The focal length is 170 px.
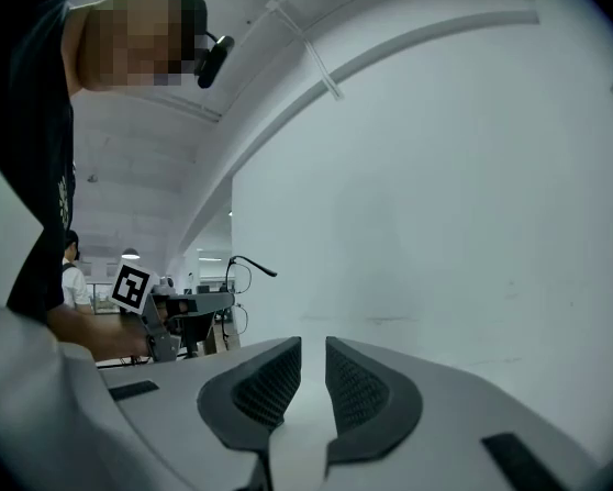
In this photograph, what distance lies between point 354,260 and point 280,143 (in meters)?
0.821

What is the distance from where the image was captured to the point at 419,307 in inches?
15.41

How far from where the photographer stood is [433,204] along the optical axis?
0.393m

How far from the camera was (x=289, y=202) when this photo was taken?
795mm

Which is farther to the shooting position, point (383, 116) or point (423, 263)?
point (383, 116)

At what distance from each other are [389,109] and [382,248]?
20.93 inches

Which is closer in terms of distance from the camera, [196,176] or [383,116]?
[383,116]

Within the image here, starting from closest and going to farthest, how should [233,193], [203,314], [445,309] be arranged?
[203,314] → [445,309] → [233,193]

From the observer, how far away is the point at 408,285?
0.421 m

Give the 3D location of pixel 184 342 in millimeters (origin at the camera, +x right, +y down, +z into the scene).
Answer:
(-210, 160, 220)

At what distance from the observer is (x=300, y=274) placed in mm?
706

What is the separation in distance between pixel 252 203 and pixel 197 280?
4.030m

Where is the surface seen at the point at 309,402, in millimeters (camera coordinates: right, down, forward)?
(5, 641, 514)

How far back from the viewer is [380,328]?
45.5cm

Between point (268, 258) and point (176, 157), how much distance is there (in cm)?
325.4

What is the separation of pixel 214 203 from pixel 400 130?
1881 mm

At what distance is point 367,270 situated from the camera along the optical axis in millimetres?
511

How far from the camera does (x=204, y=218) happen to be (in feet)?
6.715

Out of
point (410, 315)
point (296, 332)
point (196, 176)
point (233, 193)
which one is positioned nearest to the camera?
point (410, 315)

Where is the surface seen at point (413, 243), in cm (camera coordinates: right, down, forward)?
(30.7, -0.9, 42.4)

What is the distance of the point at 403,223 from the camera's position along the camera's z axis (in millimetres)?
448

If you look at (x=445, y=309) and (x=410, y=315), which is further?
(x=410, y=315)

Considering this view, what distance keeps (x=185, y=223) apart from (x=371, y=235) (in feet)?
10.272
